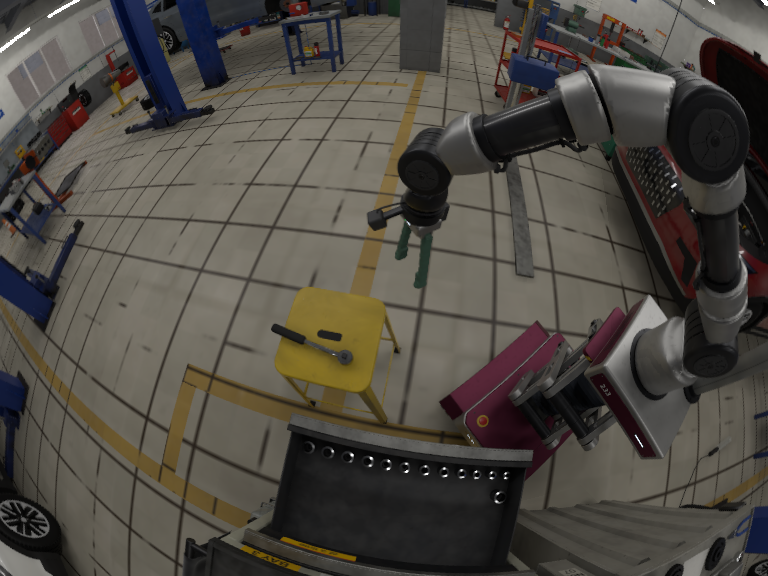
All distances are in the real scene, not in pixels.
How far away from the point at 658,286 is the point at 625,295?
47.5cm

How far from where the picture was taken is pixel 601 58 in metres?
4.959

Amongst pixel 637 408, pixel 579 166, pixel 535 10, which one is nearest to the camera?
pixel 637 408

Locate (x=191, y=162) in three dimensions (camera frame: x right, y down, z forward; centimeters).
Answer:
(-192.1, -125.2, 226.6)

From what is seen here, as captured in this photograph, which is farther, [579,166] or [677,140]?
[579,166]

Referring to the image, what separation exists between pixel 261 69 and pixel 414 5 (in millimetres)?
2644

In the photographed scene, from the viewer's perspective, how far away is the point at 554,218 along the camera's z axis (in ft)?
5.957

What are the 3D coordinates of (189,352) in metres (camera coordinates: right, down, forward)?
(-1.128, 0.374, 1.395)

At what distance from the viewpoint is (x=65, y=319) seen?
1473 mm

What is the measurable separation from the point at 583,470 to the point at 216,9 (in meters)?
6.811

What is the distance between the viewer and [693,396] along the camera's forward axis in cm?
36.8

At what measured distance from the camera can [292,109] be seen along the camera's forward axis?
2.595 m

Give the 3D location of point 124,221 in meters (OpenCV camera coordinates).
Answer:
(-2.498, -0.640, 1.954)

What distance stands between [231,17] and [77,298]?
4.628 meters

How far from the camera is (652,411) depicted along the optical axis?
1.263 feet

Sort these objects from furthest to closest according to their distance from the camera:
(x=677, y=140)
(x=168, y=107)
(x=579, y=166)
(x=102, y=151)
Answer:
1. (x=102, y=151)
2. (x=168, y=107)
3. (x=579, y=166)
4. (x=677, y=140)

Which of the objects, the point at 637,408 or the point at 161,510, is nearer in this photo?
the point at 637,408

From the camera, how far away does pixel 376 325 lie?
2.572 feet

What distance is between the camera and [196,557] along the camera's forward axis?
0.349 meters

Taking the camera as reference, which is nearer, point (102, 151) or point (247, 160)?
point (247, 160)

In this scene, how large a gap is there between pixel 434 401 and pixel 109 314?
236.2 cm

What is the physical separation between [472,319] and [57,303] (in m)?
3.708

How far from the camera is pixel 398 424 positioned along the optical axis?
1.239 meters
